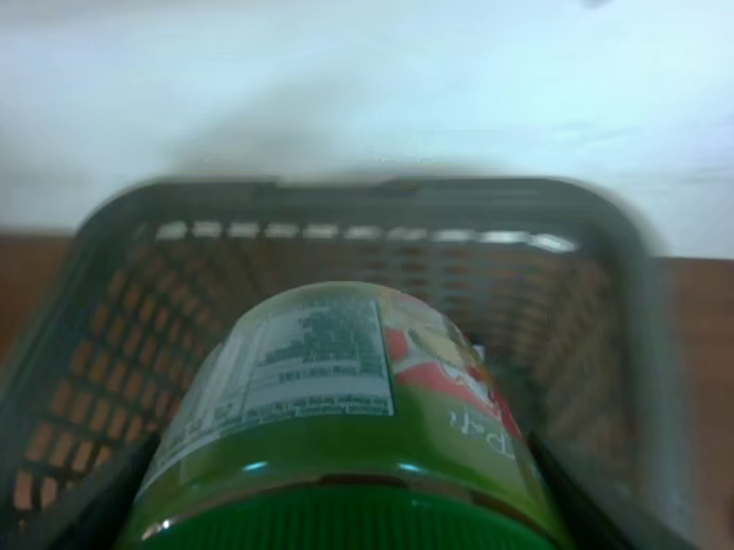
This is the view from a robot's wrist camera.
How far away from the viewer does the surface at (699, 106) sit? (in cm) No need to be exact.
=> The camera is 42 cm from the surface at (699, 106).
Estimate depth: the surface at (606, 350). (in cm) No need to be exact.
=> Roughly 32 cm from the viewpoint.
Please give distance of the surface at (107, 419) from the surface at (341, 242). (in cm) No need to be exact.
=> Close to 25 cm.
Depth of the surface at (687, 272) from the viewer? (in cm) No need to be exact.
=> Roughly 59 cm from the viewpoint.
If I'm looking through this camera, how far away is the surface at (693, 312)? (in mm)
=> I'd estimate 561 mm.
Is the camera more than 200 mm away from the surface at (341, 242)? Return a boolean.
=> True
